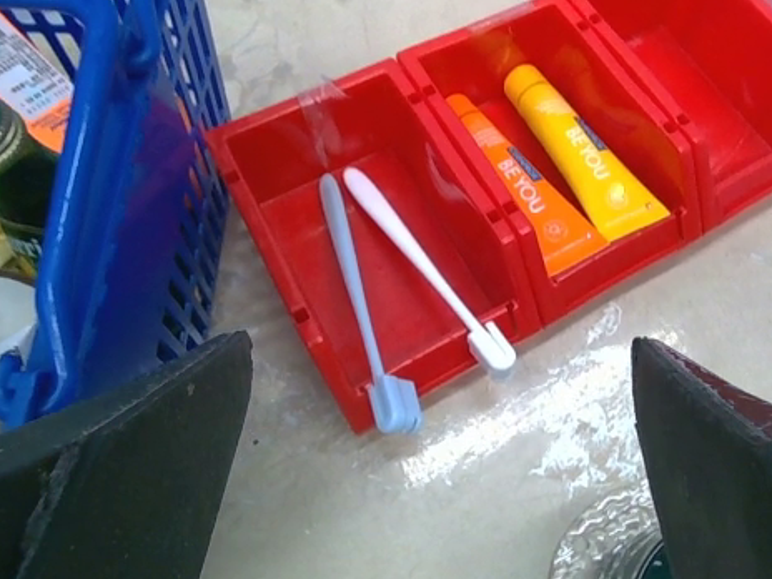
Is the yellow tube at 618,202 less than 200 millimetres from the gripper's fingertips? Yes or no?
Answer:
No
how far left-right is the orange tube at 566,235 relative to the hand
In millimetres, please. Leave out the unit. Positive means right.
Answer:
63
How deep is the orange tube at 566,235 relative to the fingertips, in the gripper's pointing direction, in millimetres? Leave out the unit.
Answer:
177
